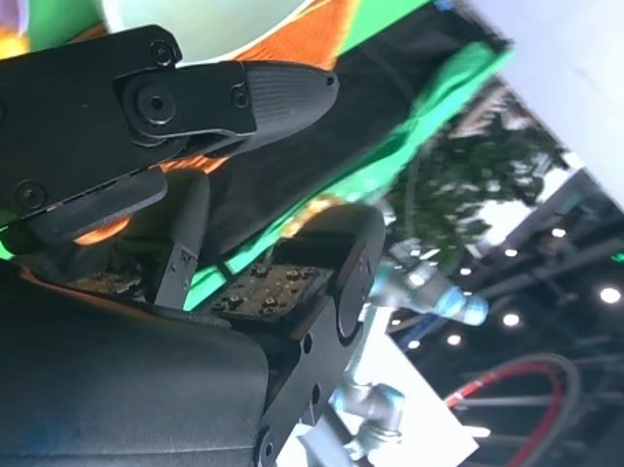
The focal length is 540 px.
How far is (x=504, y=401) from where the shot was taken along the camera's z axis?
4.942 m

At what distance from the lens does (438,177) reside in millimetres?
4358

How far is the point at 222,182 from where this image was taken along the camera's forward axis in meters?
1.039

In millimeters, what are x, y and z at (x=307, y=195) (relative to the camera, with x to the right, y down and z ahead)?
(-10, -79, 1089)

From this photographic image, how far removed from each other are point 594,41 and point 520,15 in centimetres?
37.1

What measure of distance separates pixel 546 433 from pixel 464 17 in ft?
12.834

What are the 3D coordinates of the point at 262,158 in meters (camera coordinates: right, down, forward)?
(-0.101, -0.153, 1.071)

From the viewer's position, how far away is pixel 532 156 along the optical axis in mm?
4278

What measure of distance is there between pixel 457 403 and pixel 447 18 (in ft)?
15.393

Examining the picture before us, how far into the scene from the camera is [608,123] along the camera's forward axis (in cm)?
255.1

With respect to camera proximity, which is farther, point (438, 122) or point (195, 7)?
point (438, 122)

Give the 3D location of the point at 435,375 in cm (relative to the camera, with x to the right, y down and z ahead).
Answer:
(129.0, 149.9, 575.4)

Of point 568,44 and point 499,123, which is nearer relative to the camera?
point 568,44

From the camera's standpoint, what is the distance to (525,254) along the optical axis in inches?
233.76

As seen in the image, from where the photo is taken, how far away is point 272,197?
3.484ft

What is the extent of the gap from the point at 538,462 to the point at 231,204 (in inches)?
155.38

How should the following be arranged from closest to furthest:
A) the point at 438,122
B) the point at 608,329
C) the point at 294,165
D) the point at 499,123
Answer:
the point at 294,165 → the point at 438,122 → the point at 499,123 → the point at 608,329

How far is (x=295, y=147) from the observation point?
3.585 feet

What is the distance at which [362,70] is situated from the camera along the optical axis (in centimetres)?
114.0

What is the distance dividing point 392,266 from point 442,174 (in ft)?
10.233

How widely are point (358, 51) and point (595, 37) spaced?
1743 mm

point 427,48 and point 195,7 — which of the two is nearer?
point 195,7

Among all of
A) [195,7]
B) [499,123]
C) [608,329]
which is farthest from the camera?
[608,329]
